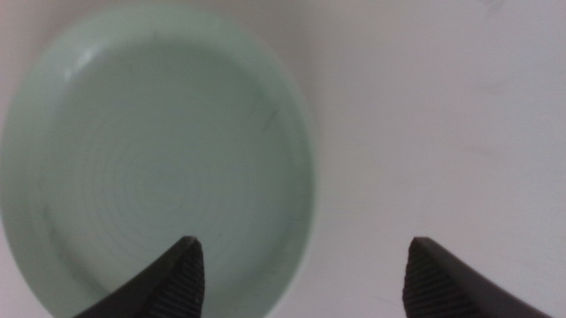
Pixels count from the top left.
Find the depth of the pale mint green bowl at (158, 168).
Answer: 223 mm
What's the distance from my viewpoint to the surface at (293, 190)?
Answer: 207 mm
How far does the surface at (259, 162) lie from the point of view of this shot?
Answer: 212 mm
Depth reading at the table at (441, 115)?
Answer: 194 mm
What distance separates the surface at (307, 142) from the camera?
Answer: 203 mm
How far is the table at (441, 115) from the pale mint green bowl at (158, 168)?
Answer: 151 mm
Report the point-to-point distance between the surface at (259, 162) and the surface at (351, 186).
Answer: 50 mm
